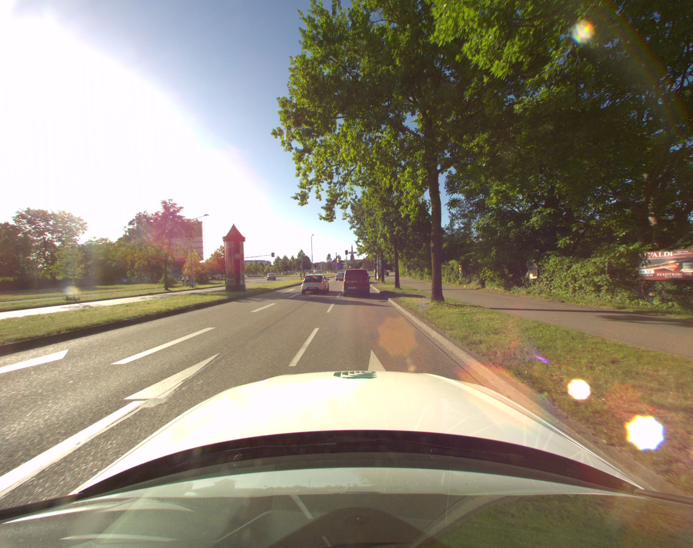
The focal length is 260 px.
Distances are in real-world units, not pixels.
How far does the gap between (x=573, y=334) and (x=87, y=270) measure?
30.6 m

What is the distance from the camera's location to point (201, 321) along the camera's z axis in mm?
8603

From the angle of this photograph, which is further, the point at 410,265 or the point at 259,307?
the point at 410,265

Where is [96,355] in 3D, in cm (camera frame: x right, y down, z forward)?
(-501, 161, 510)

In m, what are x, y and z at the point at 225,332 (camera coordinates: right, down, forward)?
(-3.39, 1.59, 6.97)

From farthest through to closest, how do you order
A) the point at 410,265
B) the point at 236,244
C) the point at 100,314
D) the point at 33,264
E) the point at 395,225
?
1. the point at 33,264
2. the point at 410,265
3. the point at 236,244
4. the point at 395,225
5. the point at 100,314

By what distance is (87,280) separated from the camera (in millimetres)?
65484

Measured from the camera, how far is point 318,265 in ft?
178

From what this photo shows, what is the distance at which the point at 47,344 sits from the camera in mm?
5897

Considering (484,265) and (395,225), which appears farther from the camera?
(395,225)

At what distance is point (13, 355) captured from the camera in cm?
515

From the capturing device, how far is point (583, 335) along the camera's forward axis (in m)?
5.20

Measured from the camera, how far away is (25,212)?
61165mm

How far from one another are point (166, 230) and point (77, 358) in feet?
109

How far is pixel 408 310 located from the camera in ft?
31.2

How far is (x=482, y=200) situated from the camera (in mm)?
6887

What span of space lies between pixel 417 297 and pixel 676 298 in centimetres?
882

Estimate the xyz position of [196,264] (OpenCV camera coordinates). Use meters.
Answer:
(-35.31, -1.87, 59.14)

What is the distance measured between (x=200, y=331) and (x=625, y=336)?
9801mm

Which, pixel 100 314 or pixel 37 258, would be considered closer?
pixel 100 314

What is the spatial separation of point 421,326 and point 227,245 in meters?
17.8

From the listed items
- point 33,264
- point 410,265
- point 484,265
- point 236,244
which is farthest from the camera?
point 33,264

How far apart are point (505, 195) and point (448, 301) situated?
6036 mm
